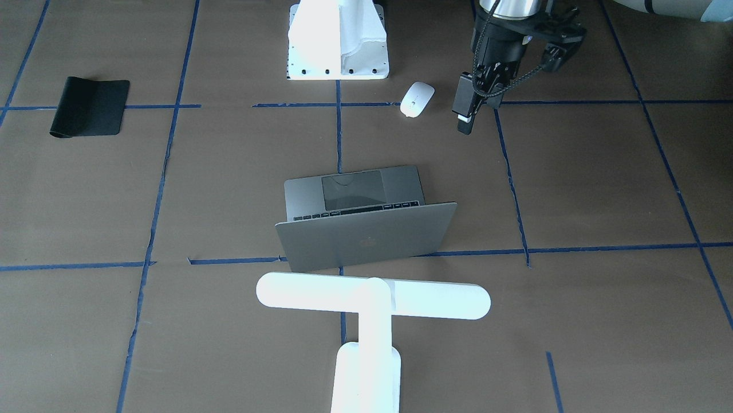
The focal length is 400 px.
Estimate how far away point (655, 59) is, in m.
1.115
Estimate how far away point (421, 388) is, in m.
0.738
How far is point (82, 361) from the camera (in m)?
0.733
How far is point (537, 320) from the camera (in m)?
0.800
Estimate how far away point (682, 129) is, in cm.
101.6
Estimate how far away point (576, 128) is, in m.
1.004
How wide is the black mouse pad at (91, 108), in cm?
14.4
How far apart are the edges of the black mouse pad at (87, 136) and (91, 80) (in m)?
0.156
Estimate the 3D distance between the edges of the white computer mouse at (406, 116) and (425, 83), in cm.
11.1
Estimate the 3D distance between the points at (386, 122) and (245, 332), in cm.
57.7
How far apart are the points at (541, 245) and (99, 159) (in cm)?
101.2
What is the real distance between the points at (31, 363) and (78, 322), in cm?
9.7
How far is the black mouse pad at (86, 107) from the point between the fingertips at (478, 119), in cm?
92.5
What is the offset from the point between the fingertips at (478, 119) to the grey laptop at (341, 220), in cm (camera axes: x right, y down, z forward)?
-22.0, 16.2, 2.1
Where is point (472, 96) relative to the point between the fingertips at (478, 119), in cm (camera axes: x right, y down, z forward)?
-3.6, -0.8, -10.1
